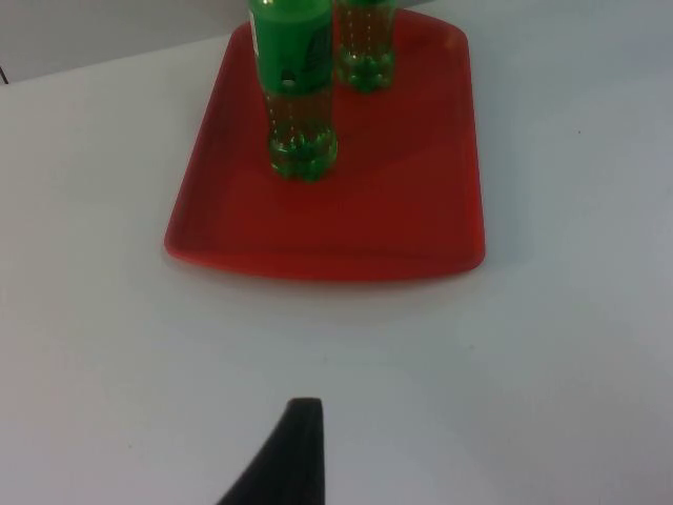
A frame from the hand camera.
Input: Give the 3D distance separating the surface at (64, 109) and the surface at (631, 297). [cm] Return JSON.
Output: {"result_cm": 54.8}
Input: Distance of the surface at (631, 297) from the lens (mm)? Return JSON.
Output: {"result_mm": 490}
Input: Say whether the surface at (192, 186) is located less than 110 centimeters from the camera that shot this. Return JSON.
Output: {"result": true}
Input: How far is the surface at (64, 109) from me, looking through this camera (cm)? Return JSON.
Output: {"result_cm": 64.8}
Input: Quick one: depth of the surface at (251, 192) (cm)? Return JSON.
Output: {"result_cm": 56.4}
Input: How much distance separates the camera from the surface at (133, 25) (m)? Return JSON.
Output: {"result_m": 0.685}
